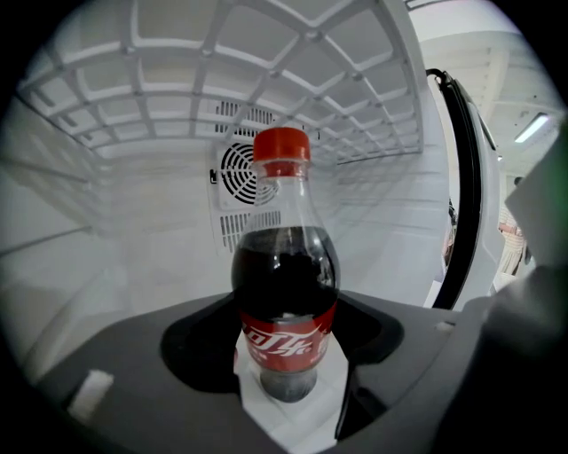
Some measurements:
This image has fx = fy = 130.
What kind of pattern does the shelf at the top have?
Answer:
It has an open grid pattern of white bars.
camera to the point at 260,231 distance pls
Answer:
8.5 cm
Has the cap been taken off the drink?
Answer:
No, it's still on.
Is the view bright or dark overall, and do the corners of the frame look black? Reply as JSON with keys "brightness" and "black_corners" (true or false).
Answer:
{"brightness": "bright", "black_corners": true}
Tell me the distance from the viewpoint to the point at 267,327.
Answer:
7.7 cm
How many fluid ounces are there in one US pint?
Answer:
16 fluid ounces
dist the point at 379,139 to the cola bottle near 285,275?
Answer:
19.2 cm
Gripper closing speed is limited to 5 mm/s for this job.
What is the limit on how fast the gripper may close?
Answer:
The gripper may close at no more than 5 mm/s.
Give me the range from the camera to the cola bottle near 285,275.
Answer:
7.6 cm
